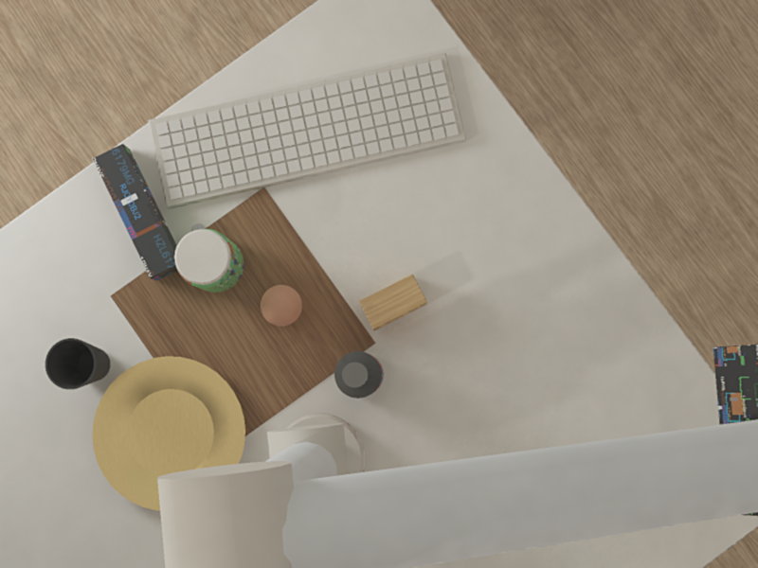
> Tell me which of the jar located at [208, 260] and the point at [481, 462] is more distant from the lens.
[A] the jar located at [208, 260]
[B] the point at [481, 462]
[A]
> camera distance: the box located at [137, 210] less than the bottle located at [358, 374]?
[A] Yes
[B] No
[B]
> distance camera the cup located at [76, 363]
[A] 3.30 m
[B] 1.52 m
[B]
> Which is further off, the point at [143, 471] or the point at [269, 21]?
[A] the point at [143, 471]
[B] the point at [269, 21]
[B]
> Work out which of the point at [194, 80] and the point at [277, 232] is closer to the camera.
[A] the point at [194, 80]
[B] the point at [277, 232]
[B]
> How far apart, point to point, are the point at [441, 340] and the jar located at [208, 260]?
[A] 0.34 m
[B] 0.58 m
[A]
